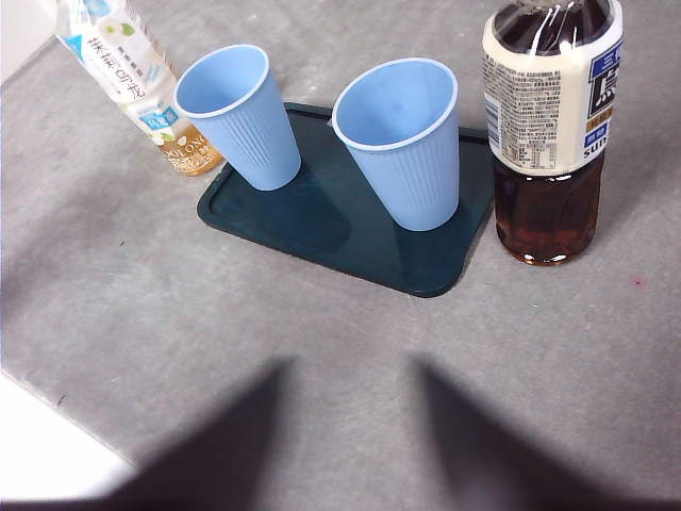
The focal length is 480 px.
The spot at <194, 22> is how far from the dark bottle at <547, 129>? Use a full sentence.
The dark bottle at <547, 129> and the spot at <194, 22> sit about 62.6 cm from each other.

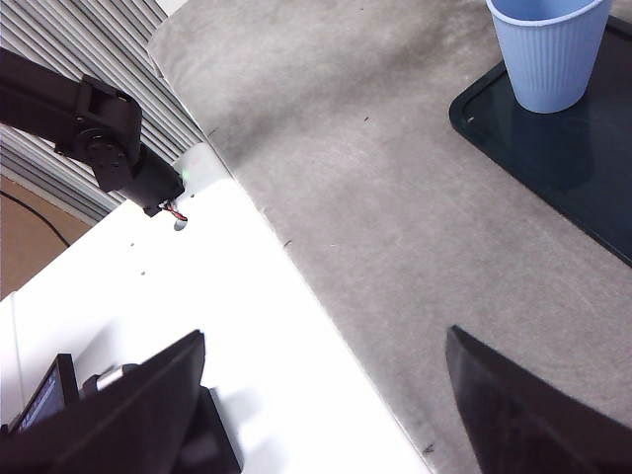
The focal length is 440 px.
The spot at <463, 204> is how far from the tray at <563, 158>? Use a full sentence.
The tray at <563, 158> and the spot at <463, 204> sit about 8.3 cm from each other.

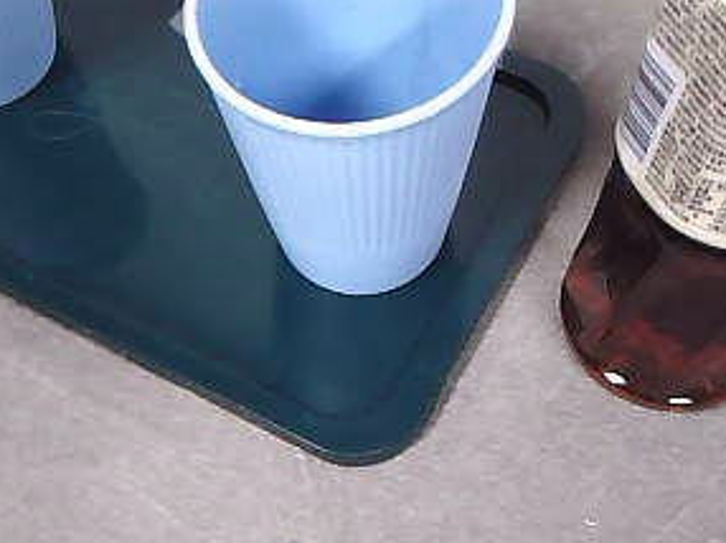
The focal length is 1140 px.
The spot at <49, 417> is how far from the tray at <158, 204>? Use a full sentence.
The tray at <158, 204> and the spot at <49, 417> sit about 8.3 cm from each other.

